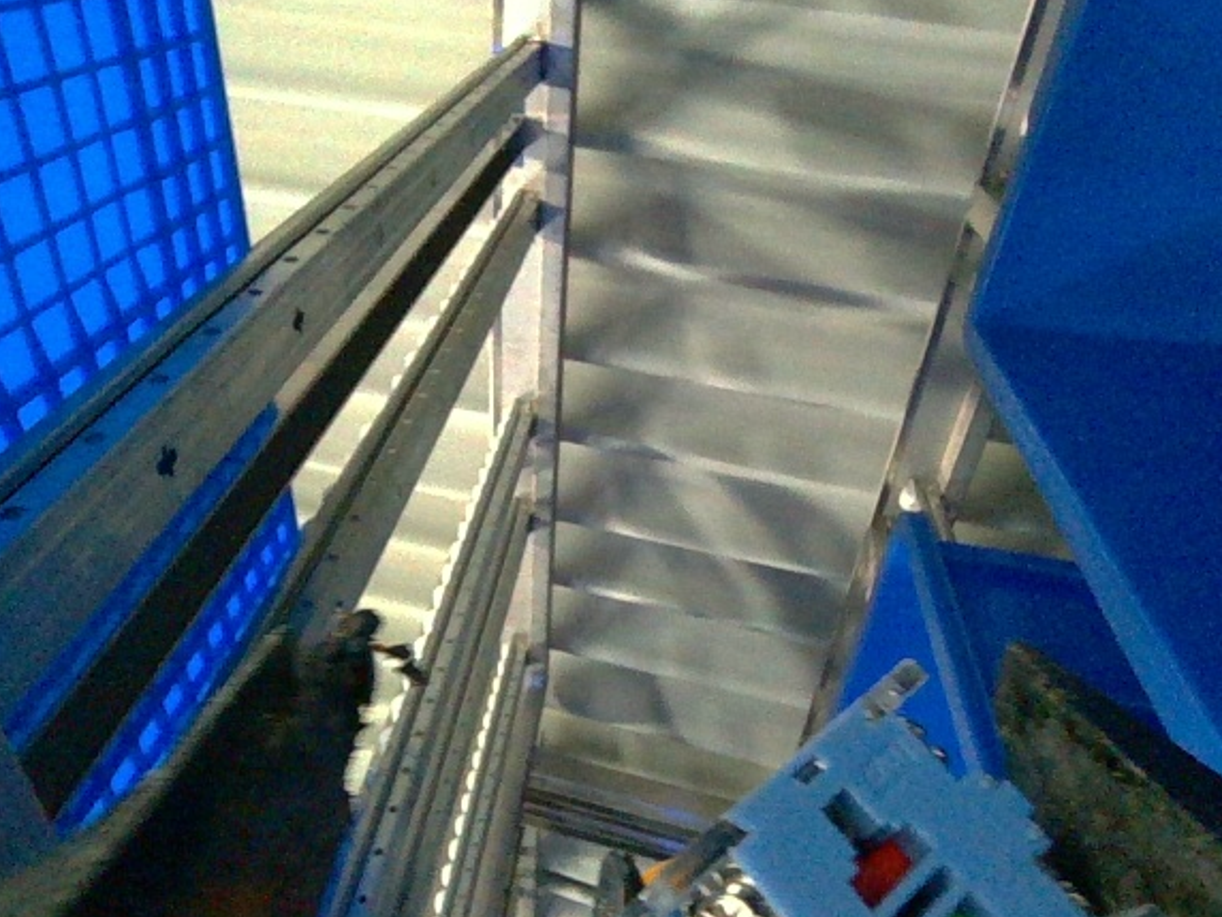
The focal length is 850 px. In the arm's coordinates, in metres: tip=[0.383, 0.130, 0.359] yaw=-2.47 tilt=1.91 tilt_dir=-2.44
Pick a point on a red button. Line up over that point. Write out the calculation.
Red button: pixel (887, 879)
Where the gripper would land: (886, 717)
Offset right in the picture ≈ -0.019 m
Offset up in the picture ≈ 0.002 m
Picture right, in the arm's axes = (cos(yaw), sin(yaw)) = (cos(-2.47), sin(-2.47)) = (-0.783, -0.622)
Picture up, in the arm's axes = (-sin(yaw), cos(yaw)) = (0.622, -0.783)
Move = offset right × picture right + offset up × picture up = -0.019 × (-0.783, -0.622) + 0.002 × (0.622, -0.783) = (0.016, 0.010) m
Goal = tip + move = (0.383, 0.130) + (0.016, 0.010) = (0.399, 0.140) m
Distance to move = √(0.016² + 0.010²) = 0.019 m
Lined up to begin with (within 0.02 m)? 0.019 < 0.02, so yes
